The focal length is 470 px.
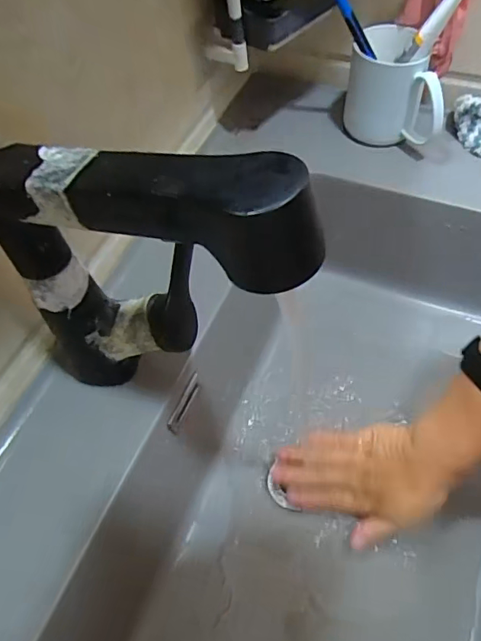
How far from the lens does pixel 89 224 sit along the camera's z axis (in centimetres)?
23.6

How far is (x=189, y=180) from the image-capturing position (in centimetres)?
20.3

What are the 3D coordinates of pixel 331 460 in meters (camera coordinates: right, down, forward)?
(0.087, 0.134, 0.431)

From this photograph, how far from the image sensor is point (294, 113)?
2.049 feet

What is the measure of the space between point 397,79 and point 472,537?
466 mm

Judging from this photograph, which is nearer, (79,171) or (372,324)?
(79,171)

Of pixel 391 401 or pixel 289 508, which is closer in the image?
pixel 289 508

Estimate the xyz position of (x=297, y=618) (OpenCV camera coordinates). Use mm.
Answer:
(52, 275, 400)

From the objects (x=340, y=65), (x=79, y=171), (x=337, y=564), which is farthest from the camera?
(x=340, y=65)

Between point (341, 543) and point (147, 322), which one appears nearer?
point (147, 322)

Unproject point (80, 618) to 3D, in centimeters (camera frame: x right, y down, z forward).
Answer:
(-13.2, 24.6, 37.3)

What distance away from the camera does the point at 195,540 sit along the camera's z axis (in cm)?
43.5

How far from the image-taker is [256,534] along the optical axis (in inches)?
17.40

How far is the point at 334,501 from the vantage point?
0.42 m

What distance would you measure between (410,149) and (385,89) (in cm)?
7.6

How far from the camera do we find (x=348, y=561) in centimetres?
42.2

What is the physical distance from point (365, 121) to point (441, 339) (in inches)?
10.51

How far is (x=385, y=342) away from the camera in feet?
1.84

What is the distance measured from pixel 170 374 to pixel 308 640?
0.887 feet

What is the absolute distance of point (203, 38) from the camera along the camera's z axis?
1.723ft

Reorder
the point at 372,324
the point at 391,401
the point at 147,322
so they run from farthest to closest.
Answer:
the point at 372,324 → the point at 391,401 → the point at 147,322

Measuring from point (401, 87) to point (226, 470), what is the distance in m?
0.45

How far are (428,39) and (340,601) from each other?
21.67 inches
